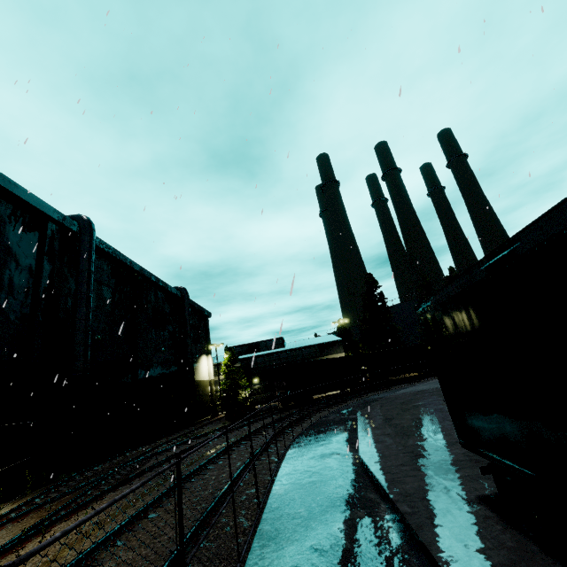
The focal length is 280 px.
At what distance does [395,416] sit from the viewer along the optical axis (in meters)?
14.4

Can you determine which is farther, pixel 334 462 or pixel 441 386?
pixel 334 462

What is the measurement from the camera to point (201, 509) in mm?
7121

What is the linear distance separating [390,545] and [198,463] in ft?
32.3

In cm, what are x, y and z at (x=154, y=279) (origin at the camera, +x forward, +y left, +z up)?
(3000, 1364, 42)

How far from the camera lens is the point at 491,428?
4.42 meters

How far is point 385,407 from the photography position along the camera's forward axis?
17.8 meters

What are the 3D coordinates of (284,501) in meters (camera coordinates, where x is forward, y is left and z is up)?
(7.10, -0.03, -5.47)

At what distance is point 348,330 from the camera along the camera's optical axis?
62.0m

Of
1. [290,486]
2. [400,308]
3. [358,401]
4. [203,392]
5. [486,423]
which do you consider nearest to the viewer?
[486,423]

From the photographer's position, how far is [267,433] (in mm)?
16641

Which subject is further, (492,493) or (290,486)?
(290,486)

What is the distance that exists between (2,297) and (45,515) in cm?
1149

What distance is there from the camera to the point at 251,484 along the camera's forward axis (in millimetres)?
8398

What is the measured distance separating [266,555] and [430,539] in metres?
2.77

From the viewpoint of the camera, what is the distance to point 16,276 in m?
15.9

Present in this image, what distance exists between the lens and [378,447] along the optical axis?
9617 millimetres

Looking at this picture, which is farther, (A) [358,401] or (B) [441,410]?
(A) [358,401]

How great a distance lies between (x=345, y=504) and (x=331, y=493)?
2.59 ft

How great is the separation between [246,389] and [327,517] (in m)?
38.8

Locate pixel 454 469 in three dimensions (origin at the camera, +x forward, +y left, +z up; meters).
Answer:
(6.74, -4.05, -4.43)

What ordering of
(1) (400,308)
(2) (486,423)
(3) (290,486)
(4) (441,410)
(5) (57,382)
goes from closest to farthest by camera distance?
(2) (486,423) → (3) (290,486) → (4) (441,410) → (5) (57,382) → (1) (400,308)

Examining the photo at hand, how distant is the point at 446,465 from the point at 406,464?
102 centimetres
